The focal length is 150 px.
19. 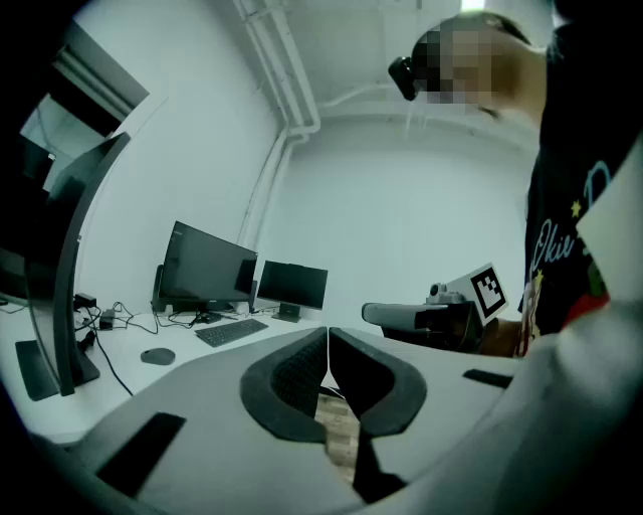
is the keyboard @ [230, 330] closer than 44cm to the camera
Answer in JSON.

{"answer": false}

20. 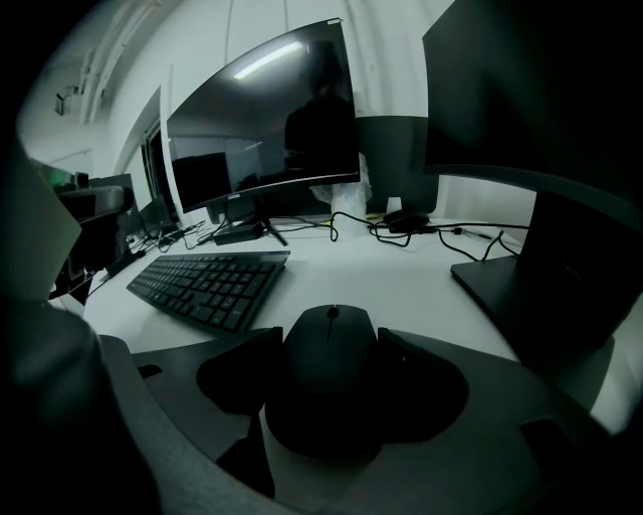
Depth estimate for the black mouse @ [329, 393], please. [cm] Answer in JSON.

{"answer_cm": 7}

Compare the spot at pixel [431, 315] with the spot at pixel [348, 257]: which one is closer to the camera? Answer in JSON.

{"answer": "spot at pixel [431, 315]"}

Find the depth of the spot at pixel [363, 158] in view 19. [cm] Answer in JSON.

{"answer_cm": 156}

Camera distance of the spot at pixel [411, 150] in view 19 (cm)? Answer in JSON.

{"answer_cm": 147}

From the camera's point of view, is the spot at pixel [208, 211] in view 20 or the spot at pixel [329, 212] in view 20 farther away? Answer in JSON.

{"answer": "spot at pixel [208, 211] in view 20"}

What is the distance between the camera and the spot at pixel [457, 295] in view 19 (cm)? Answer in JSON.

{"answer_cm": 15}

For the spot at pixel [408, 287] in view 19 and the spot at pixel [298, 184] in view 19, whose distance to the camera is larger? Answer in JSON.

{"answer": "spot at pixel [298, 184] in view 19"}

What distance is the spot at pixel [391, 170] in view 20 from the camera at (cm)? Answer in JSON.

{"answer_cm": 32}

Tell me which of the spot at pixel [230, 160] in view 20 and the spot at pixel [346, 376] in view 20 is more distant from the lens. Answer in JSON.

{"answer": "spot at pixel [230, 160] in view 20"}

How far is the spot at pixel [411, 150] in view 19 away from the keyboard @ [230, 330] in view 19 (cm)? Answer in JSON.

{"answer_cm": 239}

